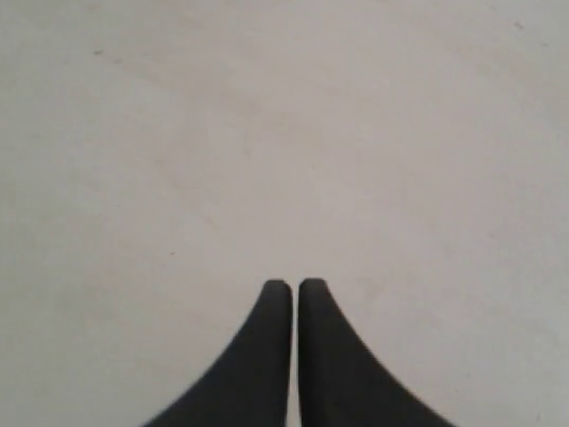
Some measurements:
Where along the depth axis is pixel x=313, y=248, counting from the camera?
I'd say 30.8 cm.
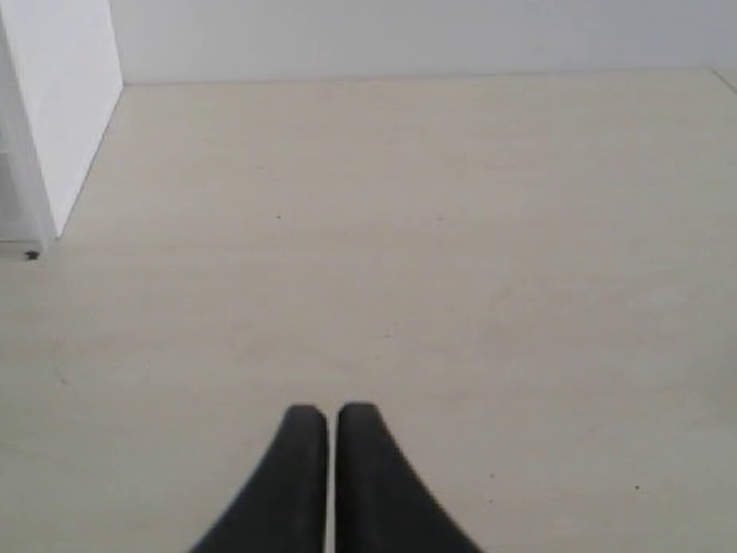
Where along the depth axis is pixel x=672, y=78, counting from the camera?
I'd say 67.8 cm.
